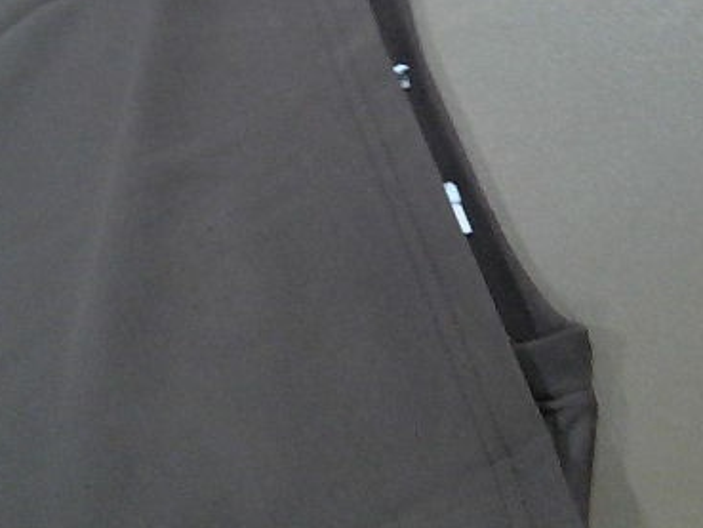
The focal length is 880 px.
| measured depth of the surface at [604, 332] | 26.0 centimetres |
| camera depth of the surface at [261, 405] | 30.0 centimetres |
| the surface at [482, 355]–the surface at [261, 405] distance | 7.9 centimetres |
| the surface at [54, 10] camera range | 38.7 centimetres |
| camera depth of the surface at [602, 313] | 26.2 centimetres |
| viewer distance to the surface at [484, 454] | 26.4 centimetres |
